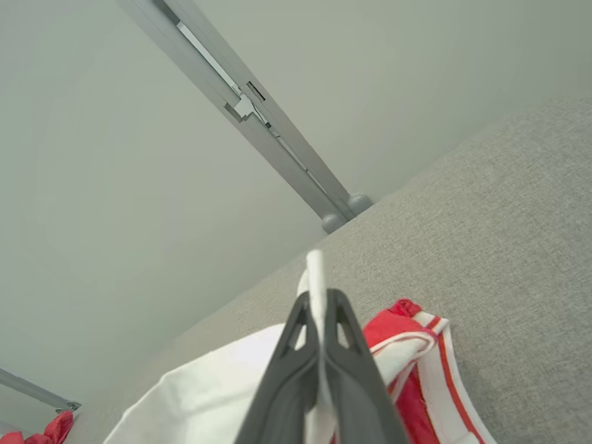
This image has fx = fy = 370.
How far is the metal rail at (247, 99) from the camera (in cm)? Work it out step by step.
Physical size ≈ 7.6 cm
Opposite edges: (226, 119), (263, 85)
Size in pixels = √((263 − 226)² + (119 − 85)²) = 50 px
Depth = focal length × physical size / size in pixels = 370 × 7.6 / 50 = 56.2 cm
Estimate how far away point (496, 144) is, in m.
0.306
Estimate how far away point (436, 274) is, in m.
0.247
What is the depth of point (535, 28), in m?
0.504
